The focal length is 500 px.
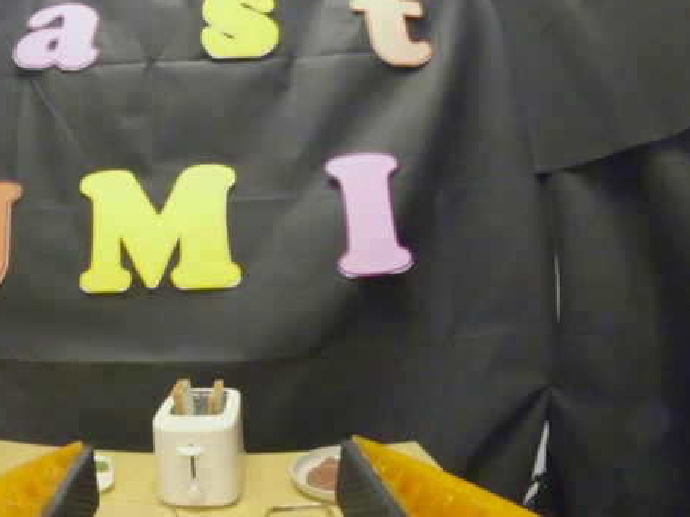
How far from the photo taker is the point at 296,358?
3.339 ft

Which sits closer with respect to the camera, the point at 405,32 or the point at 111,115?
the point at 111,115

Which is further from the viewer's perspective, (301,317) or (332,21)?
(332,21)

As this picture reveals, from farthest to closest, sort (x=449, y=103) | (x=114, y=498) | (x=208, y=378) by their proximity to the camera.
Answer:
(x=449, y=103) > (x=208, y=378) > (x=114, y=498)

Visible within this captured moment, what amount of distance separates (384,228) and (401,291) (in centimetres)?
16.2

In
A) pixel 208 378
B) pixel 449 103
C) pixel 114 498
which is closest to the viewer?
pixel 114 498

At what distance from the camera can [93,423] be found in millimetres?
902

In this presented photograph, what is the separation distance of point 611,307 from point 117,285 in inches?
42.98

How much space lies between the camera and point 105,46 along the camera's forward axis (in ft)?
3.365

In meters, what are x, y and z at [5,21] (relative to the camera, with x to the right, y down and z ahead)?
(-0.866, -0.762, 0.938)

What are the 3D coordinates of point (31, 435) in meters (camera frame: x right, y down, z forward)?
(-0.674, 0.467, 0.857)

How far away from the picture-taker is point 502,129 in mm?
1183

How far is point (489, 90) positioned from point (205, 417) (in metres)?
1.115

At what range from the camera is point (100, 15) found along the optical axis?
102.5 cm

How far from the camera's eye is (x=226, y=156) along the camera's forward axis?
3.588ft

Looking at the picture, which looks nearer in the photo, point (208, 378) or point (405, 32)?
point (208, 378)

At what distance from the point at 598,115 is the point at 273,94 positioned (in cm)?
78.8

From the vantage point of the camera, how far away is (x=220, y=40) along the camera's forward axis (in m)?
1.141

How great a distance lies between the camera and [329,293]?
104.7cm

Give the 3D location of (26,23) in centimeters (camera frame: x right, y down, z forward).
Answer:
(-79.8, -74.2, 95.6)

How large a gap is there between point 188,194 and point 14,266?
0.447 metres

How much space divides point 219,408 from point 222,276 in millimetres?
400

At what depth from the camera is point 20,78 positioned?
945 millimetres
